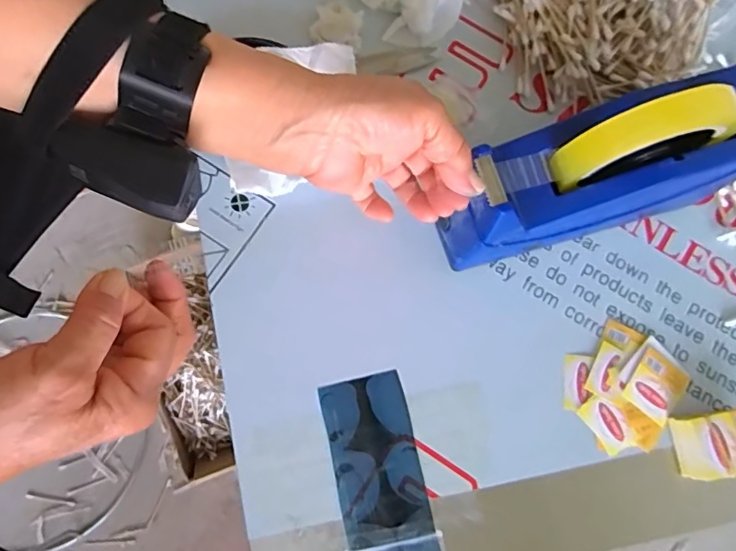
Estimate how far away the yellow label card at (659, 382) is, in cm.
38.6
